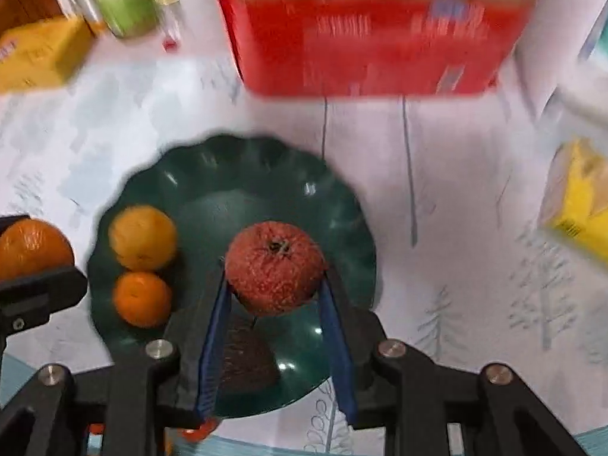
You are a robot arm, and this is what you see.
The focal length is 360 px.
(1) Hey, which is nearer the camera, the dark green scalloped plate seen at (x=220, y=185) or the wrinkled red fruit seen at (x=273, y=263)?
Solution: It's the wrinkled red fruit.
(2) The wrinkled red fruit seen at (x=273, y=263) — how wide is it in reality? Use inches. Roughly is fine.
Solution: Roughly 1 in.
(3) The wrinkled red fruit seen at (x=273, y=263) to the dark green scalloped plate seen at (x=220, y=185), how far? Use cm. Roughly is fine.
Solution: Somewhere around 23 cm.
